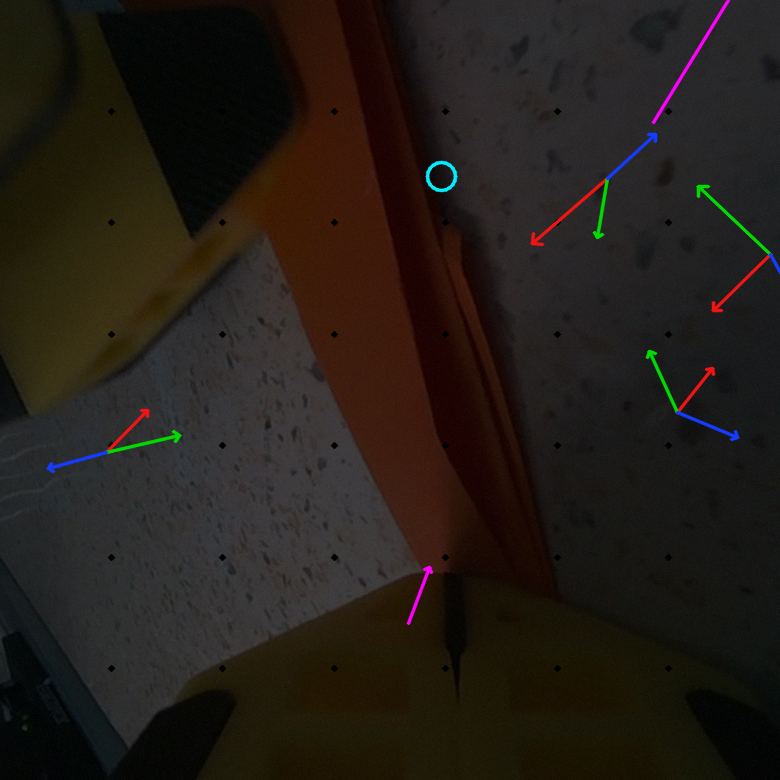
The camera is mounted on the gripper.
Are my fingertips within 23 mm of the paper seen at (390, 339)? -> no
